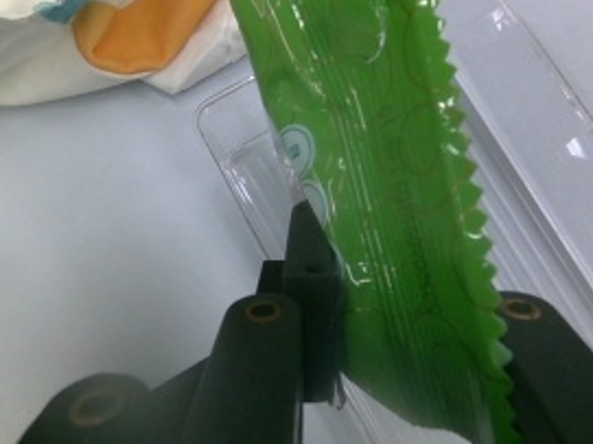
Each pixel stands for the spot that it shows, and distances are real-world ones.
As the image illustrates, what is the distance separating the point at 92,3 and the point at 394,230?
243 millimetres

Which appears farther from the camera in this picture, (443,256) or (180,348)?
(180,348)

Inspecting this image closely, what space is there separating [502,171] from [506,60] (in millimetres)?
72

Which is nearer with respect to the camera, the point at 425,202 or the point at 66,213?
the point at 425,202

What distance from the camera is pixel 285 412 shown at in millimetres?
55

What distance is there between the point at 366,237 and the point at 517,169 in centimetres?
23.3

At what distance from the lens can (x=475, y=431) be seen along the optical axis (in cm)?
6.9

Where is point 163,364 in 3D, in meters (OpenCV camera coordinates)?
(-0.074, 0.079, 0.271)

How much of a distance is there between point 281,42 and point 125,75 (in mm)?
218

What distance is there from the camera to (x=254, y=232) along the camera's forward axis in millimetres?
278

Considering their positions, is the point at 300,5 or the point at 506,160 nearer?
the point at 300,5

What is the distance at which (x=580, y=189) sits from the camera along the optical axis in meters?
0.275

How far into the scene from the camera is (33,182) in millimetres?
287

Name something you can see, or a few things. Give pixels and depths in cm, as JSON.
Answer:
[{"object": "green packet", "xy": [386, 165], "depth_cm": 7.6}, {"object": "tray", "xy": [570, 165], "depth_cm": 27.7}]

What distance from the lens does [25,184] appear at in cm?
28.7

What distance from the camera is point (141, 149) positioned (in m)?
0.287

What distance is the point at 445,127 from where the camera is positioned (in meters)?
0.067

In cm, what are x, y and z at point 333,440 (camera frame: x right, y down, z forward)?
(2.1, 12.0, 26.3)
